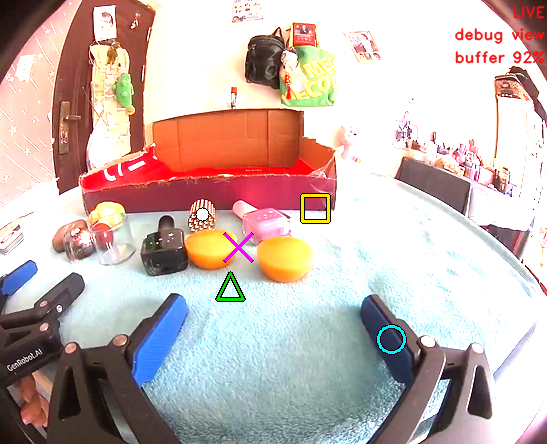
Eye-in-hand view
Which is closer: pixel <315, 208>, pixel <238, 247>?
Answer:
Pixel <238, 247>.
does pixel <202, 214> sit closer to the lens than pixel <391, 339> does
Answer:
Nope.
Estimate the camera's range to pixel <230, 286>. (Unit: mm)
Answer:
127 mm.
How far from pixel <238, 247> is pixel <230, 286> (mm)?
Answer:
48 mm.
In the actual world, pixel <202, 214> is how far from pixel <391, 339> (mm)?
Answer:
169 mm.
